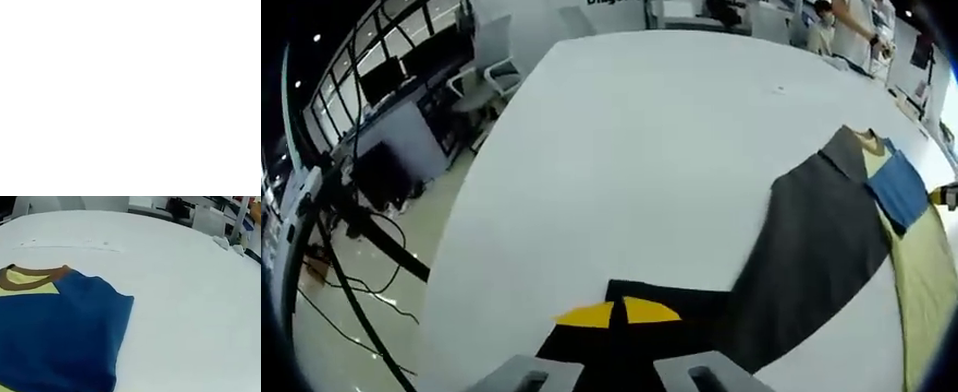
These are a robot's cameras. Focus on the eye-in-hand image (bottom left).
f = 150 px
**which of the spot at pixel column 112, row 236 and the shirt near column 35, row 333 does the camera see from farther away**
The spot at pixel column 112, row 236

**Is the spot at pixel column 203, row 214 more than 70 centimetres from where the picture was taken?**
Yes

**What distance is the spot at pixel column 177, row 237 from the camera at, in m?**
0.529 metres

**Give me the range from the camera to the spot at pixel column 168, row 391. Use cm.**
11.7 centimetres

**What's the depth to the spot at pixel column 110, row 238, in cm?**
38.9 centimetres

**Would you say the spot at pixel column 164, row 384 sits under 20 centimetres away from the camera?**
Yes

